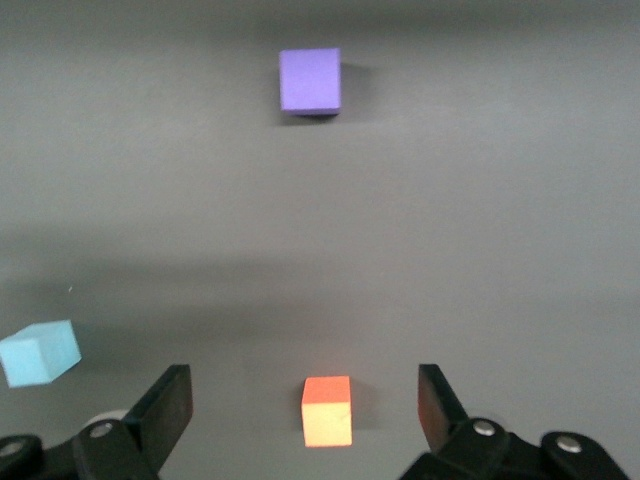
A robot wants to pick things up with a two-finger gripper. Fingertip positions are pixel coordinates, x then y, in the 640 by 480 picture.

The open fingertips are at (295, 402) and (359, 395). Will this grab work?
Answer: Yes

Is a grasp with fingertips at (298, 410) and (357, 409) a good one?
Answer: Yes

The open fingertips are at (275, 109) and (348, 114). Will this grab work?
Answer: Yes

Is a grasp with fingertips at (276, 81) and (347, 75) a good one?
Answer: Yes

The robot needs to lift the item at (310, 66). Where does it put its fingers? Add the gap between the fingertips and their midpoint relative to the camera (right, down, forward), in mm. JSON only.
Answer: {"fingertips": [[276, 85], [347, 84]], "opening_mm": 80, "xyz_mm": [-12, -177, 435]}

